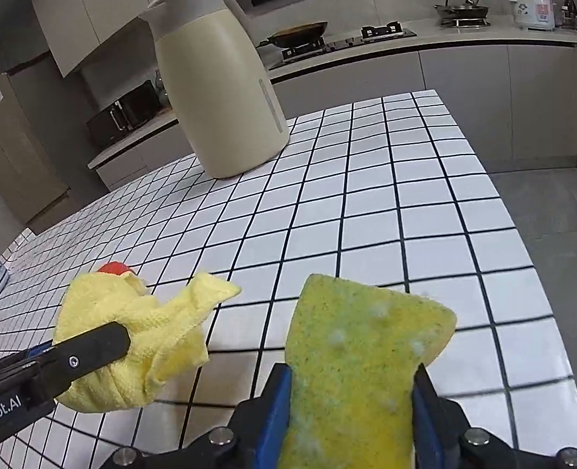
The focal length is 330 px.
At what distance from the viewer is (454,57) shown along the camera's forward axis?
1256mm

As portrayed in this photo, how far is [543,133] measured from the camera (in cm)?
135.0

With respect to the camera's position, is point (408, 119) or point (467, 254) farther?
point (408, 119)

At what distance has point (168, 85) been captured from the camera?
1.211ft

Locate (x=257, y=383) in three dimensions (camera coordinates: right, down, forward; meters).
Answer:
(-0.020, 0.086, 0.180)

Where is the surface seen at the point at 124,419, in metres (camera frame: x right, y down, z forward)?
(-0.128, 0.127, 0.196)

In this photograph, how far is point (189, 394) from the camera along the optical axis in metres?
0.192

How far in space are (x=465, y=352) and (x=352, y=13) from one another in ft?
6.939

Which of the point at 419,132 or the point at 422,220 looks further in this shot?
the point at 419,132

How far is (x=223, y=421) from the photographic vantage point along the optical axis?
16.8 centimetres

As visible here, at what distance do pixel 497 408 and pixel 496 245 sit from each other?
11.3 cm

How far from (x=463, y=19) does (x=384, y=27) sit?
1.428 ft

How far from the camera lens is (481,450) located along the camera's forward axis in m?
0.055

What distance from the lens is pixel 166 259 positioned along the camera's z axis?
335mm

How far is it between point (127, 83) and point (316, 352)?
273.2 cm

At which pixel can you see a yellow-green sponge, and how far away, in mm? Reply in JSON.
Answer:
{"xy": [359, 385], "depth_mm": 99}

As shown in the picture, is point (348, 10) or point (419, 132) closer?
point (419, 132)

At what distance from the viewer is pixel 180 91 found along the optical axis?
1.196 ft
